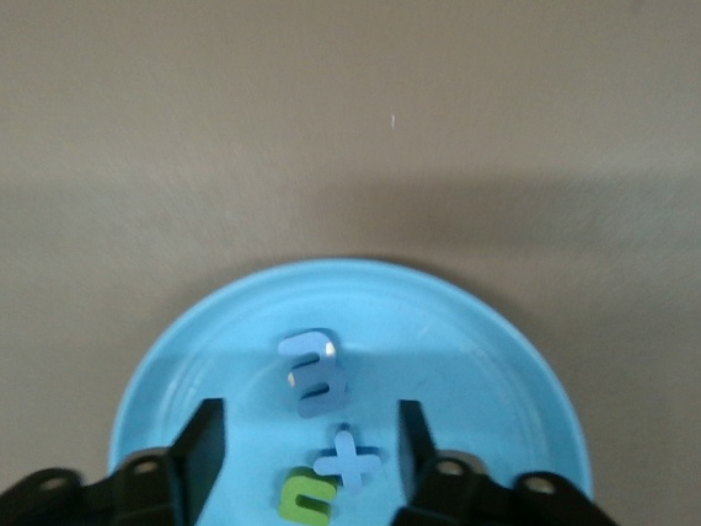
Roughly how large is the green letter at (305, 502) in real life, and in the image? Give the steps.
Physical size: about 2.4 cm
Endpoints: (300, 524), (314, 473)
Size in the image = sqrt((314 - 300)^2 + (524 - 473)^2) = 53 px
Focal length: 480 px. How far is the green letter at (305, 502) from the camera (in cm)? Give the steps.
Distance from the camera = focal length * physical size / size in the image = 480 * 2.4 / 53 = 21.7 cm
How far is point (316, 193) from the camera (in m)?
0.21
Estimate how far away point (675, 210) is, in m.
0.20
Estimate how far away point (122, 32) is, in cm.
21.3
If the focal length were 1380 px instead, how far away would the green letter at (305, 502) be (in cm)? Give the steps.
Distance from the camera = focal length * physical size / size in the image = 1380 * 2.4 / 53 = 62.5 cm
